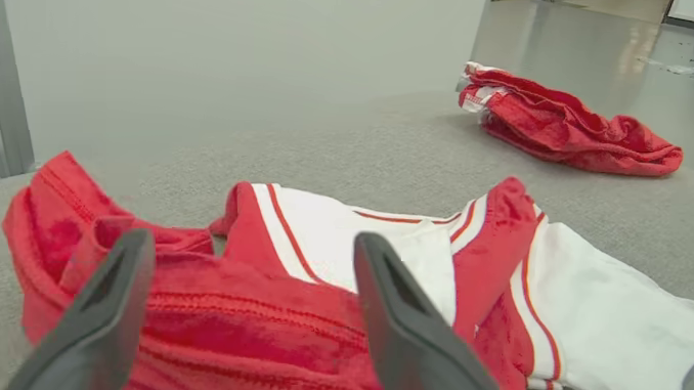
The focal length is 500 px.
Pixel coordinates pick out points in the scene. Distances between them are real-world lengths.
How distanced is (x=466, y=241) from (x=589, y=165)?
0.242 m

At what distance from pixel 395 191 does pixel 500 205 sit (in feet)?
0.269

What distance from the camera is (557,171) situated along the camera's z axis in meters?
0.488

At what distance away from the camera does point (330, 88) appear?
3.194ft

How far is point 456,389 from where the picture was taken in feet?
0.246

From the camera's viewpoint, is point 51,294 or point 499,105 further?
point 499,105

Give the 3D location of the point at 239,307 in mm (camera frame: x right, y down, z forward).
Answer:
(-32, 34, 145)

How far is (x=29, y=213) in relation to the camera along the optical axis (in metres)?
0.189

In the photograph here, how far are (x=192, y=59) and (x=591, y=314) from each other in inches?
24.94

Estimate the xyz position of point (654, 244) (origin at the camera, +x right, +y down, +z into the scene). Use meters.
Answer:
(0.217, 0.036, 0.405)

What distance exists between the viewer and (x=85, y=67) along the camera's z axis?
63.4 centimetres

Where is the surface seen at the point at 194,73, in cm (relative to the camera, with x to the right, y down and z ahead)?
(-23.4, -19.2, 75.8)

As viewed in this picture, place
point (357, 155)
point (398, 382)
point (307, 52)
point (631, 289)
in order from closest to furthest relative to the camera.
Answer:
1. point (398, 382)
2. point (631, 289)
3. point (357, 155)
4. point (307, 52)

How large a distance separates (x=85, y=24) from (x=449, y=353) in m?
0.688

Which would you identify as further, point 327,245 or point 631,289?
point 631,289

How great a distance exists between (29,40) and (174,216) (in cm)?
43.1

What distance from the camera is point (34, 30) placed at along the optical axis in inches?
22.48

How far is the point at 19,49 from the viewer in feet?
1.860

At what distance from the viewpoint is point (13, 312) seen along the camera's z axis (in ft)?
0.729

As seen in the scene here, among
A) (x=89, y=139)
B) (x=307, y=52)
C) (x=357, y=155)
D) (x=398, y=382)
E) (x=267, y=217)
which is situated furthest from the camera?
(x=307, y=52)

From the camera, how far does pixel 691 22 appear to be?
361.9 cm

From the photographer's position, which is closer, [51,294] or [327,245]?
[51,294]

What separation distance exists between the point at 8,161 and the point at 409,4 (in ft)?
2.559
